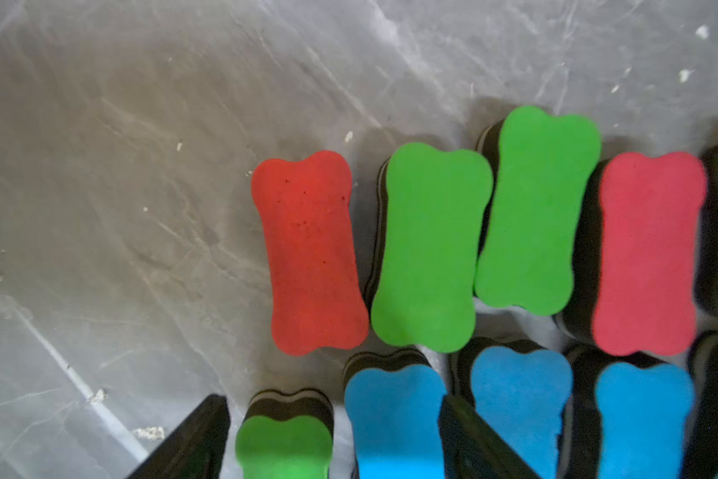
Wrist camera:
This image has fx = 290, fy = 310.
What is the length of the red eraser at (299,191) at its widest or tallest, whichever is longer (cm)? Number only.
6.8
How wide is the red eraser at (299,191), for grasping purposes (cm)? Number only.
3.3
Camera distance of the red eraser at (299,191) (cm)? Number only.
10.8
